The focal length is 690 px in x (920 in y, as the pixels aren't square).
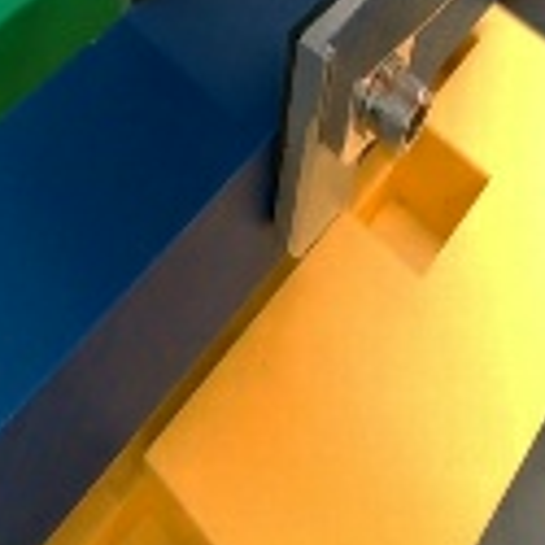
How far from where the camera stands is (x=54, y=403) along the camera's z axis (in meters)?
0.096

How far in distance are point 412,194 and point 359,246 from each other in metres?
0.041

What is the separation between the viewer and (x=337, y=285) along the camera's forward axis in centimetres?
16.4

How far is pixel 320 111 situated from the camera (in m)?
0.108

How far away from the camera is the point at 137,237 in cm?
10.5

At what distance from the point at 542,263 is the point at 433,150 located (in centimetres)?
3.7

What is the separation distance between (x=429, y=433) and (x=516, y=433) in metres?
0.019

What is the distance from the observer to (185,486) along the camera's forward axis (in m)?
0.139

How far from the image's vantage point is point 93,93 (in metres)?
0.118

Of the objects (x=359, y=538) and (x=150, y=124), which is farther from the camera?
(x=359, y=538)

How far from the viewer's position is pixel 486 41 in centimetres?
20.7

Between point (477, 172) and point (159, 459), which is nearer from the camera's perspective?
point (159, 459)

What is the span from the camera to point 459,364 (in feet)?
0.520

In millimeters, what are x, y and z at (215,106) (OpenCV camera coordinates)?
(-10, -22, 120)

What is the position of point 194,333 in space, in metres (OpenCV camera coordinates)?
(-0.015, 0.009, 0.128)

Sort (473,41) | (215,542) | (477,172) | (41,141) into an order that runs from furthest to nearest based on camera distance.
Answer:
(473,41)
(477,172)
(215,542)
(41,141)

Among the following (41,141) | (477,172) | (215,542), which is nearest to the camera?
(41,141)

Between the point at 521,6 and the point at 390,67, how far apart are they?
214 mm

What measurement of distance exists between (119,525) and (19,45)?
3.51 inches

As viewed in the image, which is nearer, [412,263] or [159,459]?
[159,459]

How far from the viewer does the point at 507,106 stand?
19.6 centimetres

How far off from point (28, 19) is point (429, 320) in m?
0.109

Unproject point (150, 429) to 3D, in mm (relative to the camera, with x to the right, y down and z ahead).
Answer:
(-27, 26, 151)
